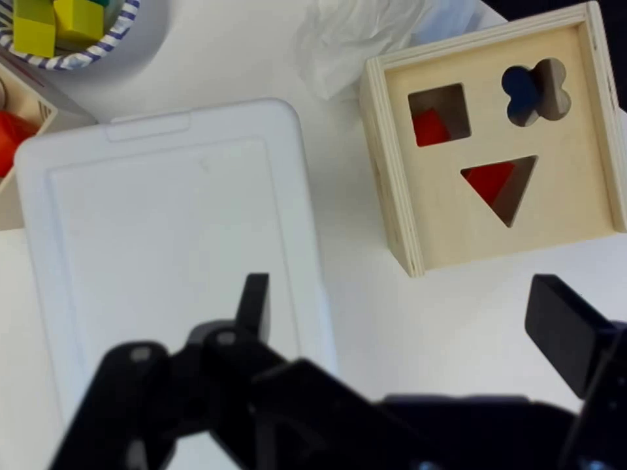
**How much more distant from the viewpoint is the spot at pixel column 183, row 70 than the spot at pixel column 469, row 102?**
14.1 cm

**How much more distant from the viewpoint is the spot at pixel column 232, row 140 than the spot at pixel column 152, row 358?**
21.6 cm

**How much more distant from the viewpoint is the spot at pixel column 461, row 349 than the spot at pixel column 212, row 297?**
11.6 cm

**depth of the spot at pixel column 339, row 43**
39.6 cm

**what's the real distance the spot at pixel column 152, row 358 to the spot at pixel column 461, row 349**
39.2 cm

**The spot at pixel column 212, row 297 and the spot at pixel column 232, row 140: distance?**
10.9 cm

